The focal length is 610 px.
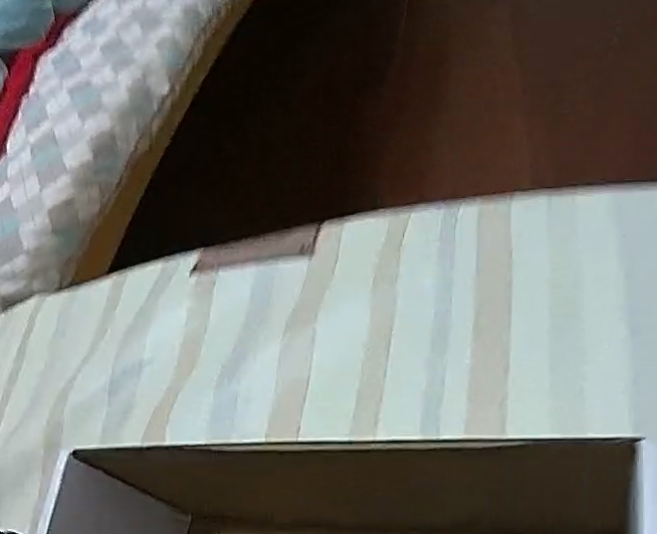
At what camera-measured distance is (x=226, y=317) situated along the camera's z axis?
11.32 inches

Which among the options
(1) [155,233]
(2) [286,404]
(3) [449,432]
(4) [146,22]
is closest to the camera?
(3) [449,432]

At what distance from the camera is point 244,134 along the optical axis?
1.31 meters

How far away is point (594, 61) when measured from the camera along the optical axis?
39.57 inches

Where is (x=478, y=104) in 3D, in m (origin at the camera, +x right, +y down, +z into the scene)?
(0.255, -0.297, 1.045)

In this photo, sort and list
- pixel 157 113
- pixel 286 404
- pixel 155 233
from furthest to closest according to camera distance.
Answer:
1. pixel 155 233
2. pixel 157 113
3. pixel 286 404

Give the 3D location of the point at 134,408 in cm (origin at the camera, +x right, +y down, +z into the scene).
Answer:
(-9.3, 6.4, 27.9)

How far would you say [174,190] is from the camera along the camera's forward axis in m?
1.30

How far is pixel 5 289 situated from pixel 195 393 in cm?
28.1

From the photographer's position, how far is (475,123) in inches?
39.85

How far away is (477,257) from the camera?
0.24 metres

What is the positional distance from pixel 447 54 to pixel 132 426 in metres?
1.11

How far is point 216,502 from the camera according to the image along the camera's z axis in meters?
0.20

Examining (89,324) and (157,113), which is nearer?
(89,324)

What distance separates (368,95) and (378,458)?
1.14 metres

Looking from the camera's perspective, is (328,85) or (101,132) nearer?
(101,132)

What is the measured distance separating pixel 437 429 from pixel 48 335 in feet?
0.87

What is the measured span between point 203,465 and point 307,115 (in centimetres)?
114.4

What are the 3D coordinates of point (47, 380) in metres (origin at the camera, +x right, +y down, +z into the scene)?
(-0.166, 0.058, 0.332)

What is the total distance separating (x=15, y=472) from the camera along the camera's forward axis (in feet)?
0.96

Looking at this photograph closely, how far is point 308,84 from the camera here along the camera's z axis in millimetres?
1337

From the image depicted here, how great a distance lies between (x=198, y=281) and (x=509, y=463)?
0.22 metres

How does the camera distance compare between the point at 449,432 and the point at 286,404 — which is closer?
the point at 449,432
